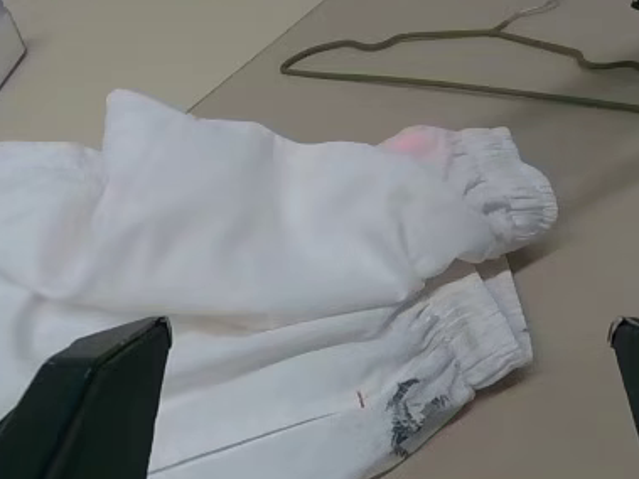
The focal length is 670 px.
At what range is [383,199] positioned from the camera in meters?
0.30

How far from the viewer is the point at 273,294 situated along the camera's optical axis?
29.1cm

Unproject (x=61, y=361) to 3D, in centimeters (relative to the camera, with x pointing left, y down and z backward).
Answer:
(3.0, 1.4, -7.7)

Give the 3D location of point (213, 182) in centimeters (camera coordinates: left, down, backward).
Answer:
(4.9, -2.5, -30.8)

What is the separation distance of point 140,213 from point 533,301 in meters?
0.18

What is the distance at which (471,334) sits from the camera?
0.27 m

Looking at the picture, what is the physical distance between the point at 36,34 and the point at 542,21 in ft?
1.49

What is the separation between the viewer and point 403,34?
51.8 centimetres

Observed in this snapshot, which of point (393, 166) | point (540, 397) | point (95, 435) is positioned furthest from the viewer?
point (393, 166)

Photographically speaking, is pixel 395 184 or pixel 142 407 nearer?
pixel 142 407

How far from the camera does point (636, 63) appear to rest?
0.43 metres

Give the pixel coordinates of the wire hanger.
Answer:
(462, 86)

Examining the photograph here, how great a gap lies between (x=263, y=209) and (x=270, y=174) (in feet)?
0.06

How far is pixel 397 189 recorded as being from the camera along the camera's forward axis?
0.30m

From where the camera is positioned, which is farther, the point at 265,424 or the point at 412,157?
the point at 412,157

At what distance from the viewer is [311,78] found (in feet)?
1.60

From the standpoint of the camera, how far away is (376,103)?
44.4cm

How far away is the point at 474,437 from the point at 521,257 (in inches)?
4.13
